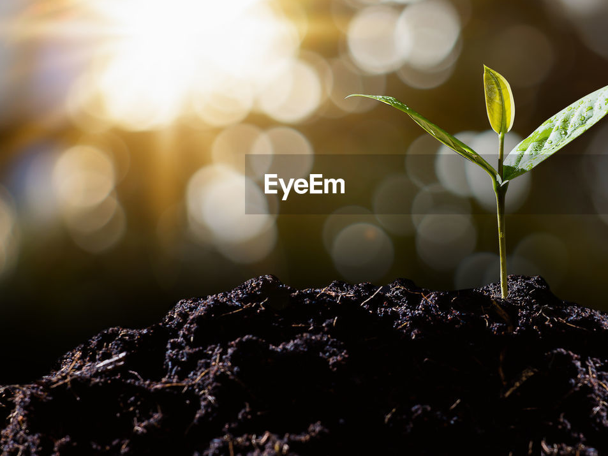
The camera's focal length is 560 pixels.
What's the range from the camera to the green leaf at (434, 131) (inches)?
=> 6 in
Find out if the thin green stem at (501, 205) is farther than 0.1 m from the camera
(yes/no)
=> Yes
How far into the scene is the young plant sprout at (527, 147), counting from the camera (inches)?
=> 6 in
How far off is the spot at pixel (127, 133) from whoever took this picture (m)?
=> 0.22 m
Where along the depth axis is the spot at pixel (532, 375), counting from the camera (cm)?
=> 14 cm
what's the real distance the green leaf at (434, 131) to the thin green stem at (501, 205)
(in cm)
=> 3 cm
